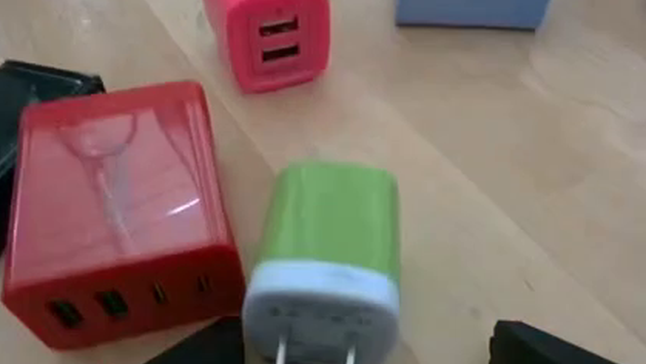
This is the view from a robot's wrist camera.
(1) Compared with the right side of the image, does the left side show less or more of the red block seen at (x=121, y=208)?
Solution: more
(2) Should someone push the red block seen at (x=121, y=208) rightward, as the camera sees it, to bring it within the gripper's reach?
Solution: yes
